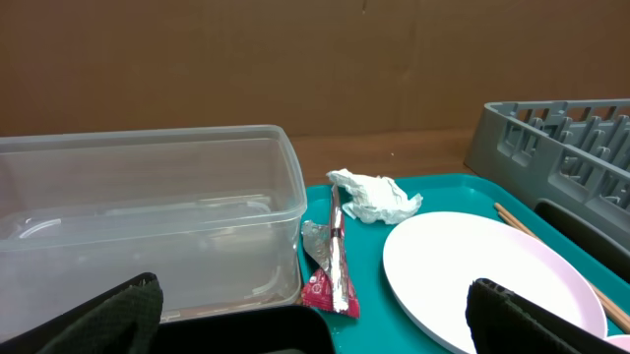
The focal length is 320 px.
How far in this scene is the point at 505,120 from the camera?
46.2cm

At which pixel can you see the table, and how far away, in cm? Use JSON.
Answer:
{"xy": [423, 151], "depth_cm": 58.6}

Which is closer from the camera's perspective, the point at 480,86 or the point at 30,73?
the point at 30,73

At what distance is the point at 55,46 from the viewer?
474mm

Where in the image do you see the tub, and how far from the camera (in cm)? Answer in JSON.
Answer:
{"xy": [148, 216], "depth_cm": 37.9}

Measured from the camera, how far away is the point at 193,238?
0.753 feet

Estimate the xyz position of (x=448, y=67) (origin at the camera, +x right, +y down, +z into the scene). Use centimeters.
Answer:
(26.0, -21.8, 62.5)

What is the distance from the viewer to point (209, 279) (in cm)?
25.7

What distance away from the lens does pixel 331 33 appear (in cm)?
54.5

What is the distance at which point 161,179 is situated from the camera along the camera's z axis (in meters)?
0.385

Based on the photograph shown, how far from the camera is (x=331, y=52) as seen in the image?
562mm

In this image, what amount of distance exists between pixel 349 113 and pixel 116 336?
58.9 centimetres

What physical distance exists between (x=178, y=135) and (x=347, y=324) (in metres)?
0.267

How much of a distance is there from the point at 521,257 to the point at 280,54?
1.501 ft

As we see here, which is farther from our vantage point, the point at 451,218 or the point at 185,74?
the point at 185,74

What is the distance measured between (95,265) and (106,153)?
0.174 m

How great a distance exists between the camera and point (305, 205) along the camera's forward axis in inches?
9.76

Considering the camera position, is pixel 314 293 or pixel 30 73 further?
pixel 30 73

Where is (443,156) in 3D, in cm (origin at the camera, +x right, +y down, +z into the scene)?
(22.8, -3.8, 56.9)
